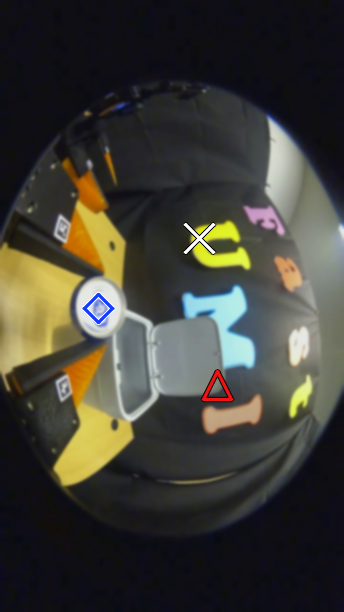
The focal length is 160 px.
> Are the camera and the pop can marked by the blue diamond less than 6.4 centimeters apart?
nope
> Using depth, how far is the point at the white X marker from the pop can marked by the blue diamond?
67.7 centimeters
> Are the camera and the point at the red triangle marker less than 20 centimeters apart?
nope
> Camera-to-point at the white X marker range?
66.1 centimeters
